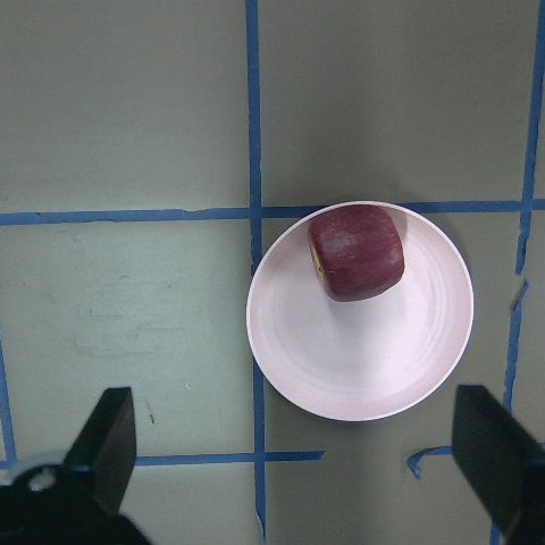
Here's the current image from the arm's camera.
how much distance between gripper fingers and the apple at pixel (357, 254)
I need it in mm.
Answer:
249 millimetres.
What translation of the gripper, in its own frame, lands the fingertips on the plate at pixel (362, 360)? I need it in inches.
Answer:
3.2 inches right, 4.4 inches down, 12.6 inches forward.
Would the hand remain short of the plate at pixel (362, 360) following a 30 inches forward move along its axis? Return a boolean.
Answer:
False
